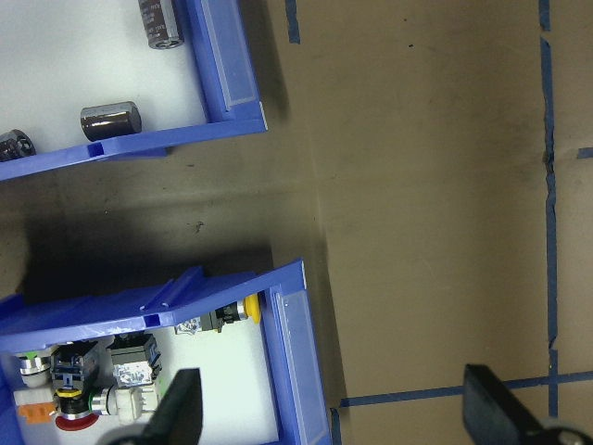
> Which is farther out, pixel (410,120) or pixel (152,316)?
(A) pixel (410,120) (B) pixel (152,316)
A
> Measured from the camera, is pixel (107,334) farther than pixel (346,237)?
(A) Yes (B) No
B
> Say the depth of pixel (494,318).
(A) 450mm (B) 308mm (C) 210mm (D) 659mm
A
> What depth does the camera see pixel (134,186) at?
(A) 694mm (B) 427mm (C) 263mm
B
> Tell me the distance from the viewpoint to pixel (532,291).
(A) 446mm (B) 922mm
A
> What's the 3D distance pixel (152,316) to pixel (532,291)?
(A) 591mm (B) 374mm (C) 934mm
B
